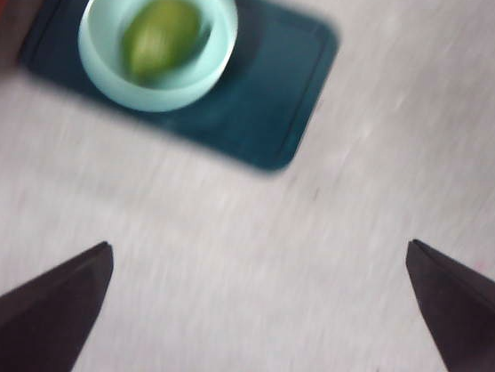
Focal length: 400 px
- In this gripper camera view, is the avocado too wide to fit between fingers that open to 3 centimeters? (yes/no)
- yes
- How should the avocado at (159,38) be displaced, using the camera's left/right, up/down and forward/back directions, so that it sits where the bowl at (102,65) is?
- 4.6 centimeters to the left; 2.2 centimeters down; 0.2 centimeters back
